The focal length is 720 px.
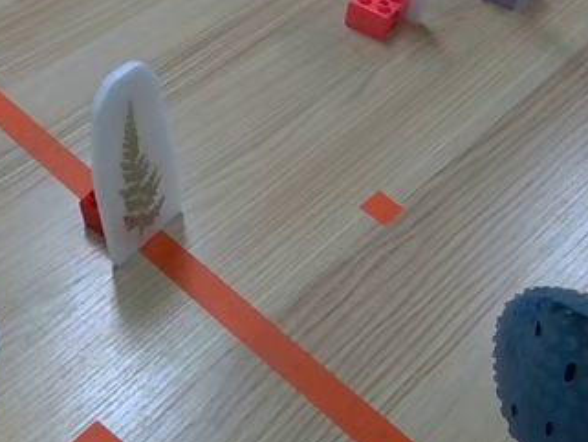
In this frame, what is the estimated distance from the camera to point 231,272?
1.319 feet

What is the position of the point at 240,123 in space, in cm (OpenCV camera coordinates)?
(-3.5, -6.2, 47.4)

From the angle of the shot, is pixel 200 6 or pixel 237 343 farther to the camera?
pixel 200 6

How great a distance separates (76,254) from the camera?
0.40 m

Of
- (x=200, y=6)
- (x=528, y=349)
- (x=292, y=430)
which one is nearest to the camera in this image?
(x=528, y=349)

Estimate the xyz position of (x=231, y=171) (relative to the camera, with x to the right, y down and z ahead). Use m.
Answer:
(-0.039, -0.030, 0.449)

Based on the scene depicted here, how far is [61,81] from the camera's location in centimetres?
48.6

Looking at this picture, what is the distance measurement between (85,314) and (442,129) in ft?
0.84

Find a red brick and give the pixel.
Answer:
(92, 215)

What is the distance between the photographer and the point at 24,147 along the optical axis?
44.7 centimetres

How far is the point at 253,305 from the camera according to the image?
390 millimetres

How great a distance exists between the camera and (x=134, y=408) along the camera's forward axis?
34.7 cm

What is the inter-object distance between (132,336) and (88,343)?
2.4 cm

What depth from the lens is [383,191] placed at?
0.45 meters

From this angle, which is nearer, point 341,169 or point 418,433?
point 418,433

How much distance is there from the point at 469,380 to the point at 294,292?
0.10 meters

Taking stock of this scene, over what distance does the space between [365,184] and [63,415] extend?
0.736ft

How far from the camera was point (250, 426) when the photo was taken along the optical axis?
1.139 feet
